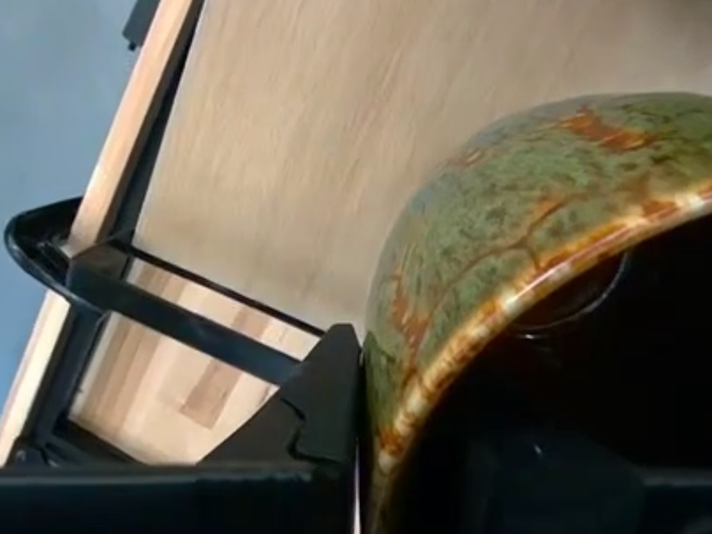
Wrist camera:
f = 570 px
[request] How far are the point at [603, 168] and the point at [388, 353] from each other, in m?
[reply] 0.037 m
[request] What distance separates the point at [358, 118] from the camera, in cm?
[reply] 18.0 cm
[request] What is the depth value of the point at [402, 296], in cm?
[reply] 8.4 cm
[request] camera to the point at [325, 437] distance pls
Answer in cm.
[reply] 6.4 cm
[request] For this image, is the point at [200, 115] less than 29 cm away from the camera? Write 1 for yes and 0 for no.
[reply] 1
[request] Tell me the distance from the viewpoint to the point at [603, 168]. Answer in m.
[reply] 0.073 m
